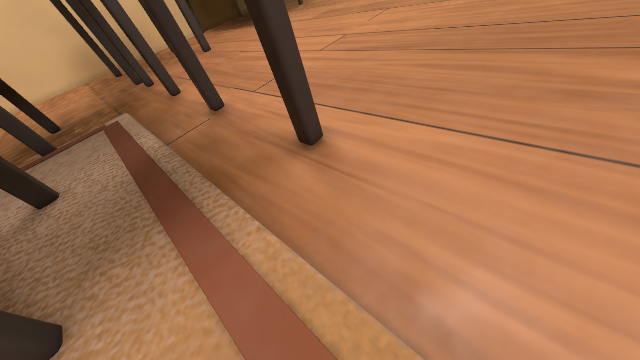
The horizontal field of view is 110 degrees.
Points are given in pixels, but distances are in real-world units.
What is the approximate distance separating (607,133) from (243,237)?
413 millimetres

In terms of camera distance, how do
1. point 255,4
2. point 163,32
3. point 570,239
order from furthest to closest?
point 163,32, point 255,4, point 570,239

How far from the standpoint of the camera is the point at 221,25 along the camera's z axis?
2131 mm

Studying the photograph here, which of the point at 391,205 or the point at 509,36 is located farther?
the point at 509,36

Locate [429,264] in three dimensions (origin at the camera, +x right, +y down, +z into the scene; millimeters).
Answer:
(96, 74, 198)

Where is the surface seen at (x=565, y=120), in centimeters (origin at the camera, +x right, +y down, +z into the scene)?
(29.7, -7.2, 27.2)

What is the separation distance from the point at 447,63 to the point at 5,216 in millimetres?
915

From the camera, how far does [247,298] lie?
195 mm

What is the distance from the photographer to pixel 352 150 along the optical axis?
1.099 feet

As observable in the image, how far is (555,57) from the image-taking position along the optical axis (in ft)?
1.21

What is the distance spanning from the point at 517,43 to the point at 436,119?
288 millimetres

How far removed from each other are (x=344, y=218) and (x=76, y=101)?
1.75 meters

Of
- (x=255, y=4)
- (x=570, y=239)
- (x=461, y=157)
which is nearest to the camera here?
(x=570, y=239)

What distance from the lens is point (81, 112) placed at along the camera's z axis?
1.00 m

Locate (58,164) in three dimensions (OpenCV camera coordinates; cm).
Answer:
(-65.4, -3.9, 56.3)

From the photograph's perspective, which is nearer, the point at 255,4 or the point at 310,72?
the point at 255,4

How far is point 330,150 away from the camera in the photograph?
34.9 centimetres

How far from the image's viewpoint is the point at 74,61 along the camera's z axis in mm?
1622

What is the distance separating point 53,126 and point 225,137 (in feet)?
2.96

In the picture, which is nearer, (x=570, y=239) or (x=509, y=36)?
(x=570, y=239)

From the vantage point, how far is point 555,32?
42.7 cm

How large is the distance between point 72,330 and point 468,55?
711mm

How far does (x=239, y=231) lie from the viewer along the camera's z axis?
258 millimetres
